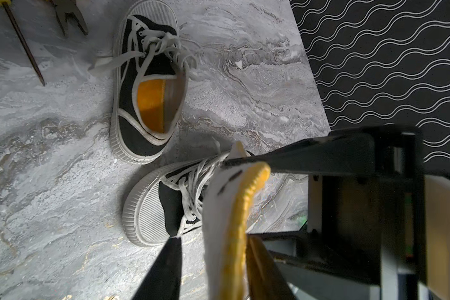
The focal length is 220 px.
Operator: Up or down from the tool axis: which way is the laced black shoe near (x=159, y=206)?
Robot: Down.
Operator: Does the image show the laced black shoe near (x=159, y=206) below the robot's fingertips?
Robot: No.
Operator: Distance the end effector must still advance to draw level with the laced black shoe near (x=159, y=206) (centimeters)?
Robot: ~15.7 centimeters.
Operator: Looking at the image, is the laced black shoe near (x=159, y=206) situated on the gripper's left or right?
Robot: Left.
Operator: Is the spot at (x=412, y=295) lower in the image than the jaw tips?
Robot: Yes.
